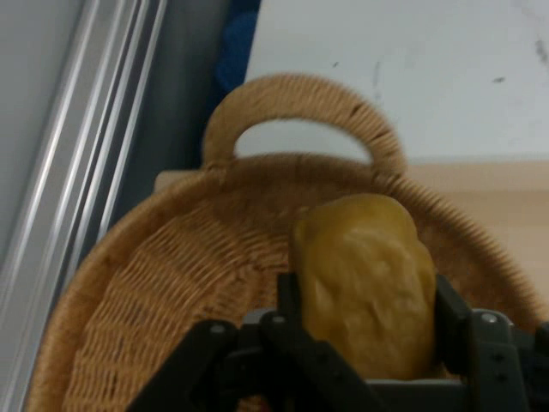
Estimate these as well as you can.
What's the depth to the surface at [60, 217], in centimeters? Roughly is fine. About 44 cm from the camera.
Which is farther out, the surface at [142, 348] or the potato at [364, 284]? I'd go with the surface at [142, 348].
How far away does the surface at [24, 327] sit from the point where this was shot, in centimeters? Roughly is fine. The surface at [24, 327] sits about 42 cm away.
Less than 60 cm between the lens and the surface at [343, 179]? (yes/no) yes
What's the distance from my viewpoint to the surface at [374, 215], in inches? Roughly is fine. The surface at [374, 215] sits about 6 in away.
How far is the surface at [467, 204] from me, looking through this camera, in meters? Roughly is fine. Looks like 0.34 m.
